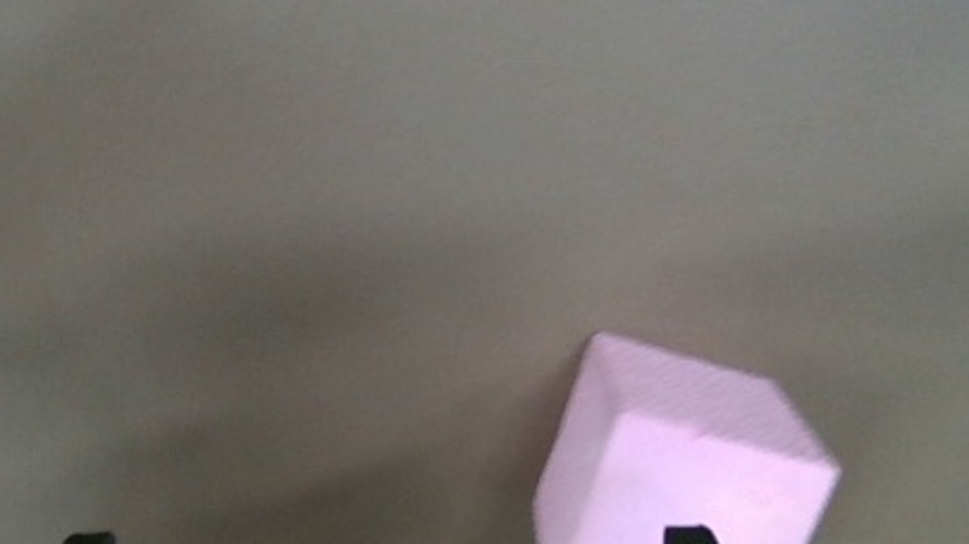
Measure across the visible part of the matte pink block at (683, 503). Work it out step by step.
Physical span ≈ 7.9 cm
Edge pixels: (547, 464), (808, 540)
Span in pixels = √((808 − 547)² + (540 − 464)²) = 272 px
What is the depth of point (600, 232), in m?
0.284
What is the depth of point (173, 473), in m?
0.308
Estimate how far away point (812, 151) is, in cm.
27.6
